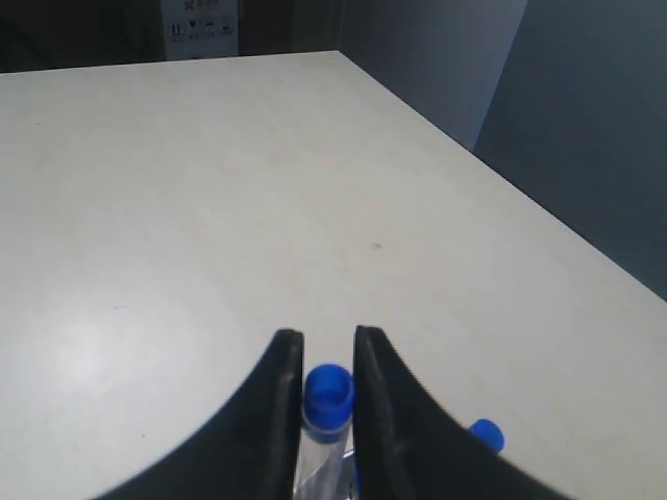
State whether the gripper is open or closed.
The gripper's fingers are close together but look slightly open, with a narrow gap between them.

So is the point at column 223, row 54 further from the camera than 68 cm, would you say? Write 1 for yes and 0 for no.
1

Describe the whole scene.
Two dark gripper fingers reach in from the bottom of the view, around a pale object with a rounded blue end. Another blue-ended object lies just to the right, partly hidden by a finger. Behind them is a mostly bare, pale surface, with dark grey panels along the top and right, one of which has printed symbols.

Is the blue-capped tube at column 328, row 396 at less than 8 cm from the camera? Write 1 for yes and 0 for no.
0

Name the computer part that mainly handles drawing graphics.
The GPU, or graphics card.

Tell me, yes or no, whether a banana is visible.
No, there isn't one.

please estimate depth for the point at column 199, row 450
Approximately 7.0 cm.

